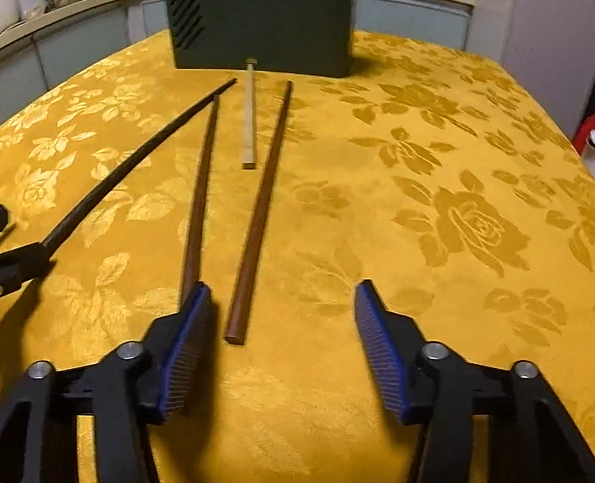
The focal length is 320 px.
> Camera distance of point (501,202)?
Estimated at 0.175 meters.
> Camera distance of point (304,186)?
Estimated at 0.180 meters.
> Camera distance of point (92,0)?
Estimated at 0.663 meters.
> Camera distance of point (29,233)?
Estimated at 0.147 meters.
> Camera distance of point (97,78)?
Estimated at 0.331 meters.
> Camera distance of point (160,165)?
Estimated at 0.192 meters.
